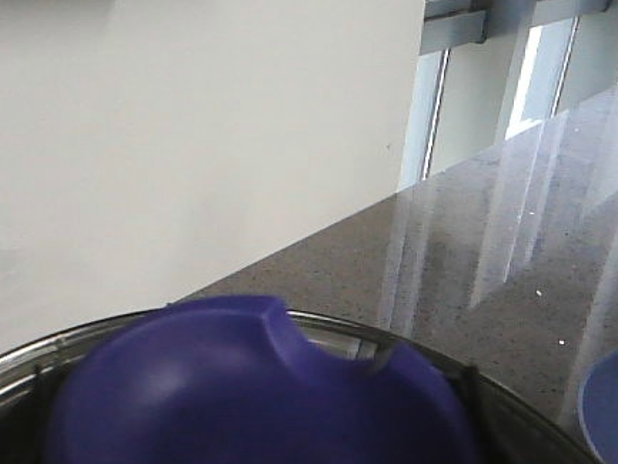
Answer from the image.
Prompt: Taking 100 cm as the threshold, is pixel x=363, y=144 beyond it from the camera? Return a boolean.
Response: false

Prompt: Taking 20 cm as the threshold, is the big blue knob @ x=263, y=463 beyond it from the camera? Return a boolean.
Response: false

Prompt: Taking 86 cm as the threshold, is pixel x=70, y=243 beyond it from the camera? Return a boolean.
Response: false

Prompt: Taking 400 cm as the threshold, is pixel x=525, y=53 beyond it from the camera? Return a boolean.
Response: false

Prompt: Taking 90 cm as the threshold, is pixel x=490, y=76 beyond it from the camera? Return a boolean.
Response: true

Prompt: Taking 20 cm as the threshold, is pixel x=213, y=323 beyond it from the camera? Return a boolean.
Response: false

